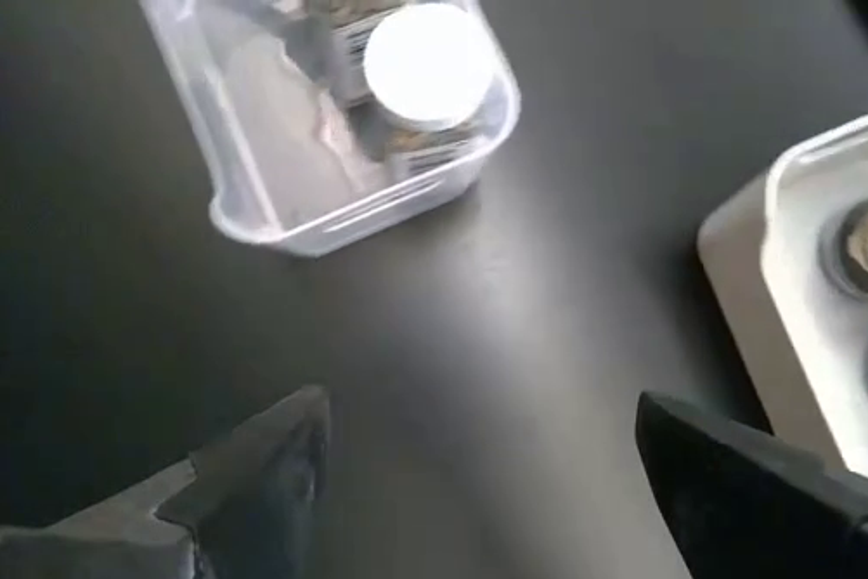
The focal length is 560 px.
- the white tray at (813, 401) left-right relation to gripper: right
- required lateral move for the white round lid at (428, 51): left
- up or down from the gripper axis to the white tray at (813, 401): down
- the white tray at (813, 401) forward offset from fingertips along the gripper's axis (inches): 5.0
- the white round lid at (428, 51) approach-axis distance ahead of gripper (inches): 5.1
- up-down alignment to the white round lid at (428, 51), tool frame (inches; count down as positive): -3.0
